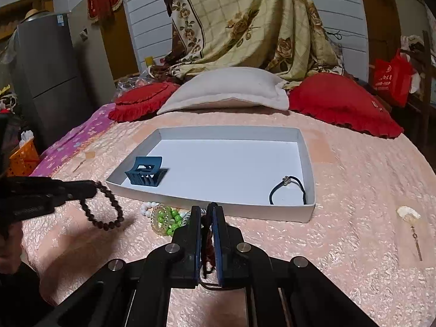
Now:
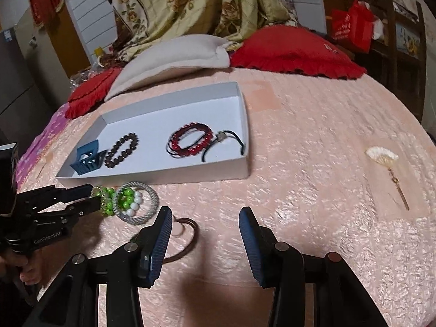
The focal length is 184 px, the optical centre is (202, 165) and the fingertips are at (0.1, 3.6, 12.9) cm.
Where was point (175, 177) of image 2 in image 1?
[244, 212]
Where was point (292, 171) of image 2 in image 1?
[342, 221]
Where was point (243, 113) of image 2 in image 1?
[309, 164]
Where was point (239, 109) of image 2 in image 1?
[301, 157]
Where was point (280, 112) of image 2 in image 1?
[334, 166]
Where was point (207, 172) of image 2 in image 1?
[275, 213]
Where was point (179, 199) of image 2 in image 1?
[248, 232]
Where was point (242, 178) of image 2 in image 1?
[304, 222]
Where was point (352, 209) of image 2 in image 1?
[382, 256]
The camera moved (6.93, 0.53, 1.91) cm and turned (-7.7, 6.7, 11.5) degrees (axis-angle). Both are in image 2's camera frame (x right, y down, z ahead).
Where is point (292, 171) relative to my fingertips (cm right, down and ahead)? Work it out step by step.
Match in image 1: (342, 221)
Lens distortion: too large to triangulate
Depth by eye ≈ 18.8 cm
Right of the camera ≈ 10.0 cm
Down from the camera ≈ 0.6 cm
Offset = (right, down, depth) − fingertips = (10.0, 0.6, 18.8) − (0.1, 3.6, 12.9) = (9.9, -3.0, 5.9) cm
Between the fingers? no
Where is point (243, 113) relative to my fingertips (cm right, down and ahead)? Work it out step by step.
Match in image 1: (309, 164)
Lens distortion: too large to triangulate
Depth by eye ≈ 23.9 cm
Right of the camera ≈ 5.6 cm
Down from the camera ≈ -7.1 cm
Offset = (right, down, depth) − fingertips = (5.6, -7.1, 23.9) − (0.1, 3.6, 12.9) = (5.5, -10.7, 11.0) cm
Between the fingers? no
